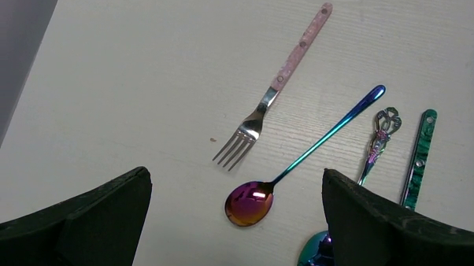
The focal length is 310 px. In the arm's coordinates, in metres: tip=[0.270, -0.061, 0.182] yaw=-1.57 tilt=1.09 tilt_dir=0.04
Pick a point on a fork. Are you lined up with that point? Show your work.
Fork: at (242, 141)
Where the gripper would land if it went straight down: (253, 190)
Error right in the image ≈ -0.014 m
Error up in the image ≈ 0.053 m
Image right, in the arm's axes = (cos(yaw), sin(yaw)) = (cos(-1.57), sin(-1.57)) = (0.001, -1.000)
Image up, in the arm's axes = (-sin(yaw), cos(yaw)) = (1.000, 0.001)
Move = error right · image right + error up · image up = -0.014 · (0.001, -1.000) + 0.053 · (1.000, 0.001) = (0.053, 0.014) m
Target = tip + move = (0.270, -0.061) + (0.053, 0.014) = (0.323, -0.047) m
Distance to move = √(0.053² + 0.014²) = 0.055 m
Lined up (within 0.02 m)? 0.055 ≥ 0.02, so no
